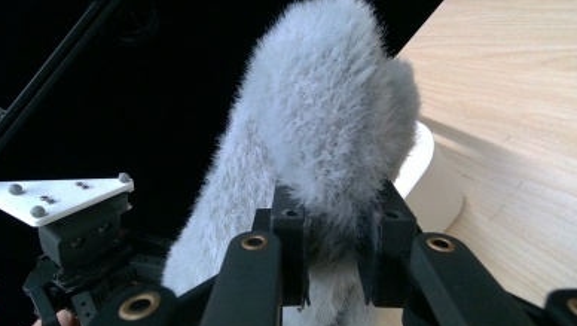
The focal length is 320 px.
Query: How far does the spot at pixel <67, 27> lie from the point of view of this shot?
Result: about 786 mm
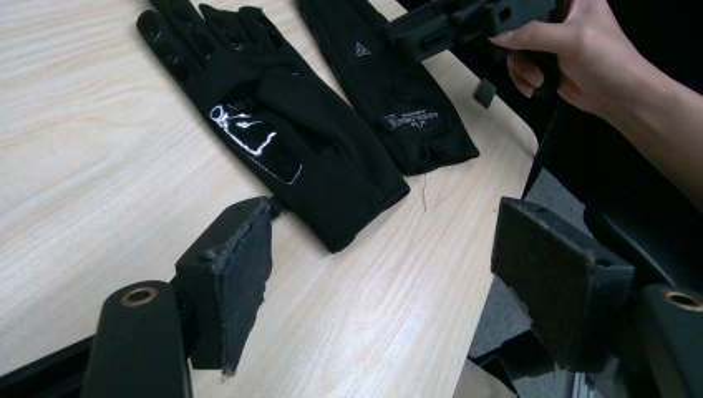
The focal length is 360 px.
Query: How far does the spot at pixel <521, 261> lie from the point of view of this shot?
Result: about 90 mm
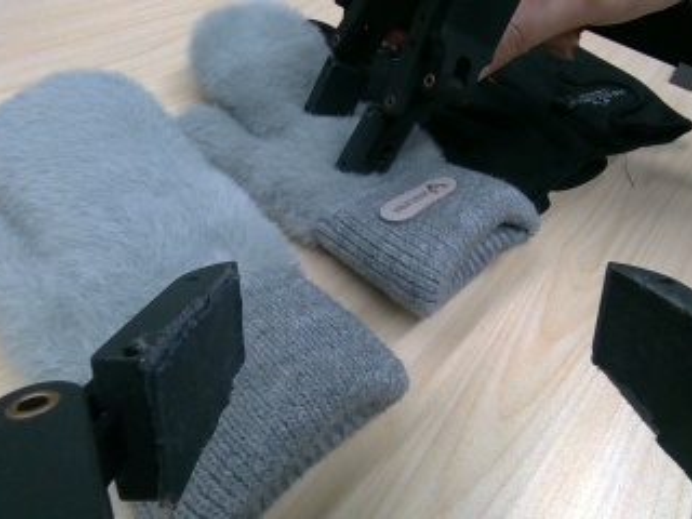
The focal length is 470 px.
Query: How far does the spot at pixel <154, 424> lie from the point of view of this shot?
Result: about 66 mm
